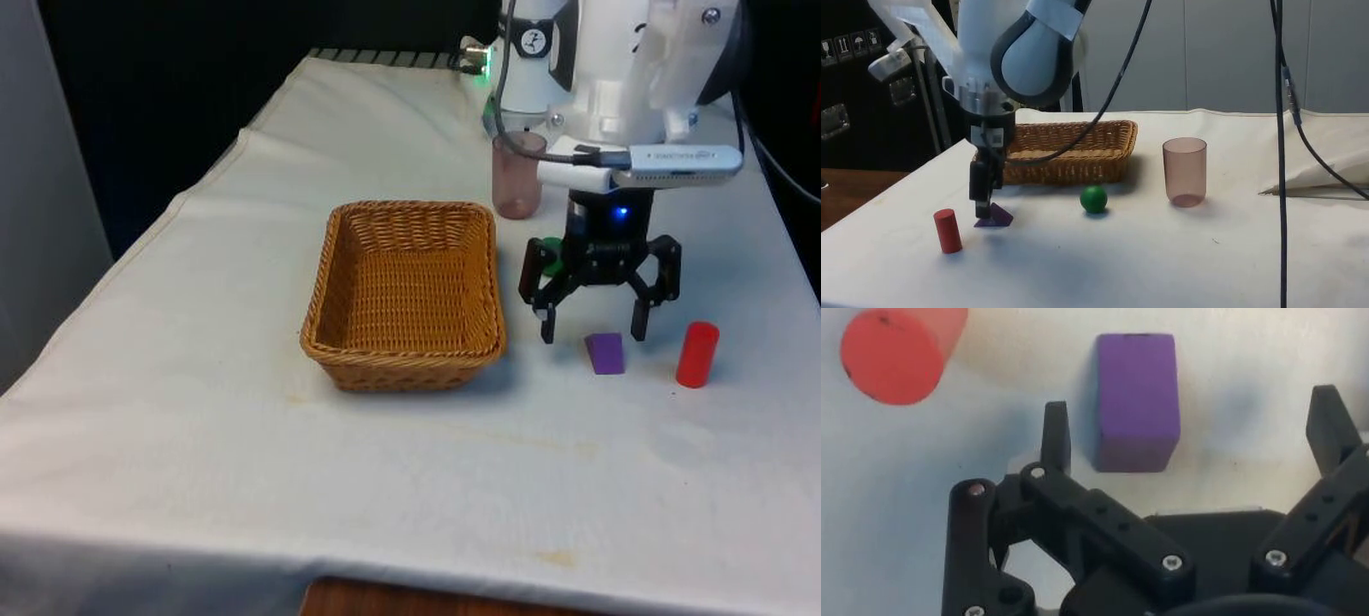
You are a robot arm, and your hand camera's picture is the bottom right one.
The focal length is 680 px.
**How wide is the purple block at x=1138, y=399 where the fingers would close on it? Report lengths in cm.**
2.9 cm

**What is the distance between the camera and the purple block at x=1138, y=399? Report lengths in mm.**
245 mm

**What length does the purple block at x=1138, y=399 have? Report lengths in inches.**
2.1 in

